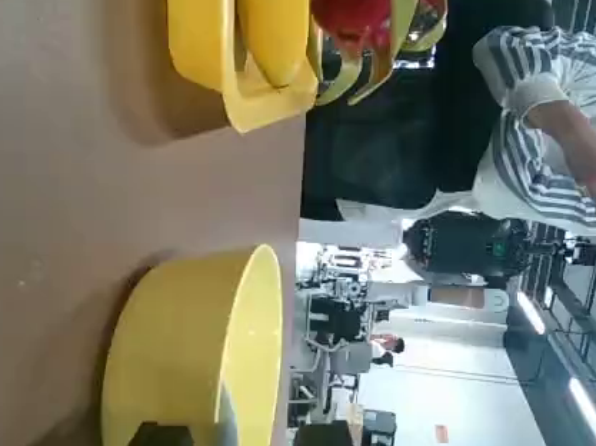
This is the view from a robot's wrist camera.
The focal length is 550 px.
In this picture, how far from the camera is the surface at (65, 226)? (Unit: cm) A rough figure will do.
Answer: About 16 cm
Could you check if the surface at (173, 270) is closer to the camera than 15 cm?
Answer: No
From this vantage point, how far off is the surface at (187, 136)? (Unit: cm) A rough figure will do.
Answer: About 26 cm
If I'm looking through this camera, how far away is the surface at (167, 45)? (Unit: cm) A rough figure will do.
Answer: About 23 cm
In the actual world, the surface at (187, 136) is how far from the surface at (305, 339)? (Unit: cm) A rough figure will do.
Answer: About 565 cm
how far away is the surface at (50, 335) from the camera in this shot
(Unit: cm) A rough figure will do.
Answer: About 16 cm
